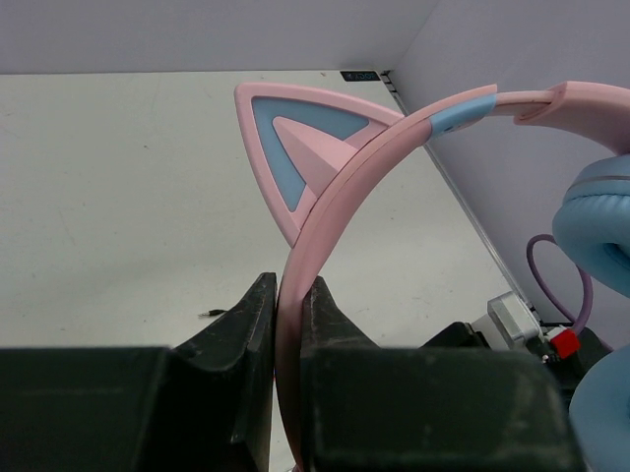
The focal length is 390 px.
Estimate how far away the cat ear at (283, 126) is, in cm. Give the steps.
Real span ≈ 4.1 cm
Opposite edges: (237, 87), (337, 172)
Apparent span = sqrt((337 - 237)^2 + (172 - 87)^2) = 131 px
Depth = focal length * real span / apparent span = 390 * 4.1 / 131 = 12.2 cm
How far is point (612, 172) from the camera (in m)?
0.135
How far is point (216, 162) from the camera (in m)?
0.671
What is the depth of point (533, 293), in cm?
81.0
